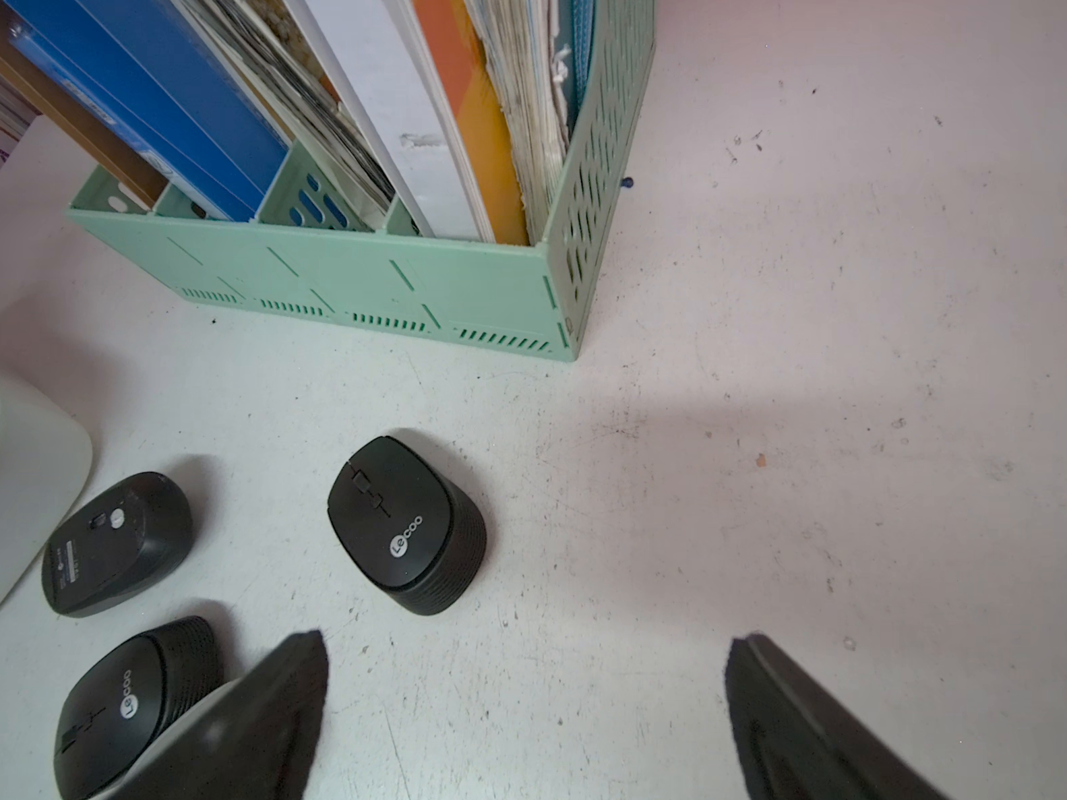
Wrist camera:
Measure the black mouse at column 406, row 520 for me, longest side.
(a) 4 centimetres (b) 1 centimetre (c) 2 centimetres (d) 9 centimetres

(d) 9 centimetres

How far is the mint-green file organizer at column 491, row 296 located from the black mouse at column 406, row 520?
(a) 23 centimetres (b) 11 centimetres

(b) 11 centimetres

